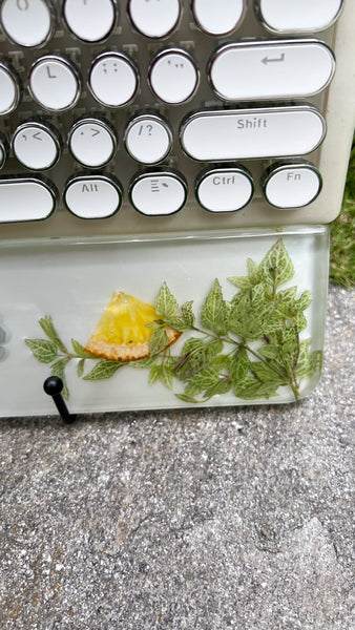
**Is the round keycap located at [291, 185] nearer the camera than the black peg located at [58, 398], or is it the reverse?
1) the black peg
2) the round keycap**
2

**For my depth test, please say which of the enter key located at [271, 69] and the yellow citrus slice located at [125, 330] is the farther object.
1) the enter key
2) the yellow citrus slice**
2

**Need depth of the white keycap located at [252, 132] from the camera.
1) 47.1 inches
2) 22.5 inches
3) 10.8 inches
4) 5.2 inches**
3

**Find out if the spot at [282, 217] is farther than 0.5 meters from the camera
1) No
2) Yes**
1

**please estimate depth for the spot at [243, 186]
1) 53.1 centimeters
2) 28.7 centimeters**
2

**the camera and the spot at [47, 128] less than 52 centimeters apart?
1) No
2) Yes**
2

